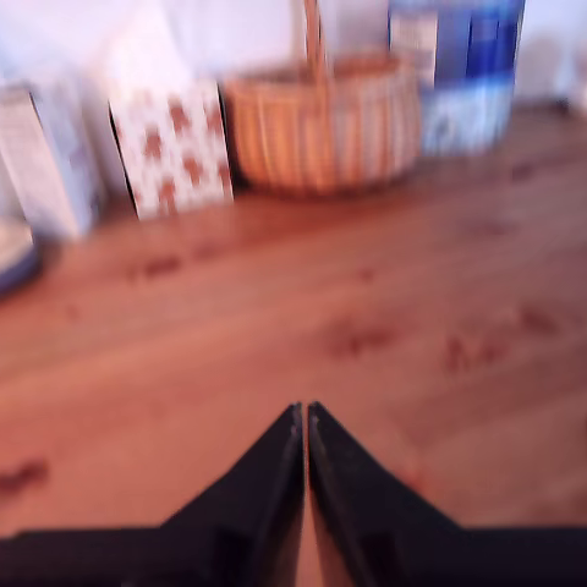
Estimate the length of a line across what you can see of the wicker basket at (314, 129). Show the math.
Real size ≈ 21.9 cm
Edges: (260, 185), (386, 53)
Size in the image = √((386 − 260)² + (185 − 53)²) = 182 px
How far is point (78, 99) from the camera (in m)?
0.60
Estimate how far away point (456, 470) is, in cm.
30.6
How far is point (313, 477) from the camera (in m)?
0.11
